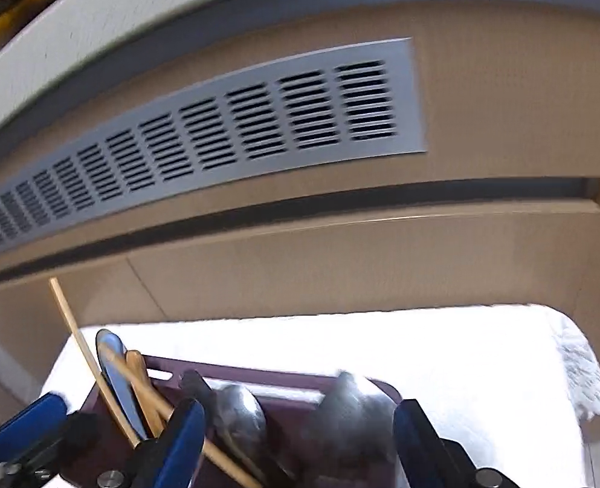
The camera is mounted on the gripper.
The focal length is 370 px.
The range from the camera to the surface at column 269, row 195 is 0.298 m.
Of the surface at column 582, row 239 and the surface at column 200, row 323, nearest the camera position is the surface at column 582, row 239.
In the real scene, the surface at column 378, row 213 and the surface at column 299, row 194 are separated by 0.065 m, point to point.
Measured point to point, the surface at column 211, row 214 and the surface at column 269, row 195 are 0.066 m apart.
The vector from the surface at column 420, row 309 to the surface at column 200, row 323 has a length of 0.222 m.
